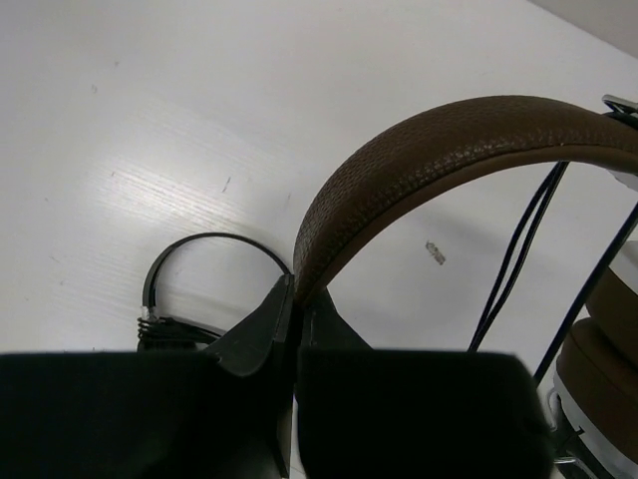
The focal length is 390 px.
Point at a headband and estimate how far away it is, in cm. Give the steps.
Position in the image: (429, 150)
Edges: (298, 233), (599, 115)
Span in pixels = √((599 − 298)² + (233 − 115)²) = 323 px
True span ≈ 8.4 cm
Distance from the camera = focal length × true span / span in pixels = 390 × 8.4 / 323 = 10.1 cm
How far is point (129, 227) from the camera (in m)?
0.384
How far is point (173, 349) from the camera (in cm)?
34.5
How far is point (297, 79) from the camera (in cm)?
40.4
